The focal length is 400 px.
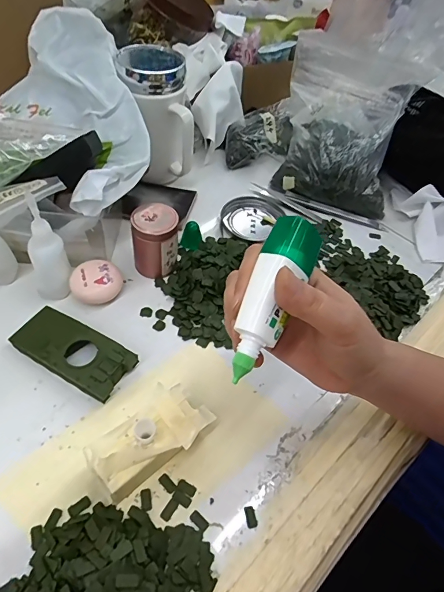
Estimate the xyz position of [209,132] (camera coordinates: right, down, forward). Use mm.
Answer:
(-16, -215, 531)

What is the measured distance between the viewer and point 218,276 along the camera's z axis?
1.344 feet

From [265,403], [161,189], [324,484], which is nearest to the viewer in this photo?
[324,484]

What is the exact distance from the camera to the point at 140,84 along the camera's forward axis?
42.6 centimetres

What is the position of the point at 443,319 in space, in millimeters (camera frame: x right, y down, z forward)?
(228, 24, 413)

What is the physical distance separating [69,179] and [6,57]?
0.852ft

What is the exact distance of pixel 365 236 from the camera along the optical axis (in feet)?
1.64

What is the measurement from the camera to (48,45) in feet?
1.32

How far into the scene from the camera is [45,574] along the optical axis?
25.1cm

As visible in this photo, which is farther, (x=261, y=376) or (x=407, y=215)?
(x=407, y=215)

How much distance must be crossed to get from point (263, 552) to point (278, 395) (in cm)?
11.9

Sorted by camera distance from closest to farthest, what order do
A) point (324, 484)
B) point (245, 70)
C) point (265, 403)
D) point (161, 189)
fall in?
1. point (324, 484)
2. point (265, 403)
3. point (161, 189)
4. point (245, 70)

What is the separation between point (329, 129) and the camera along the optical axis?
1.645ft

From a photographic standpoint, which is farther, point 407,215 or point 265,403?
point 407,215

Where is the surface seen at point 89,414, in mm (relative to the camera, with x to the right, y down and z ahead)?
(-108, 96, 327)

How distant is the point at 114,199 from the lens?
1.248ft

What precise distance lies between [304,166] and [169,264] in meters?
0.23

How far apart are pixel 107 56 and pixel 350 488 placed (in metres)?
0.47

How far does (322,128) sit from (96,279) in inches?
13.14

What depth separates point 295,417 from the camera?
1.118 ft

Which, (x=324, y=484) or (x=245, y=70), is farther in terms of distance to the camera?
(x=245, y=70)

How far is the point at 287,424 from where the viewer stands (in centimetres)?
33.6

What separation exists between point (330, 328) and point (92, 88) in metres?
0.35
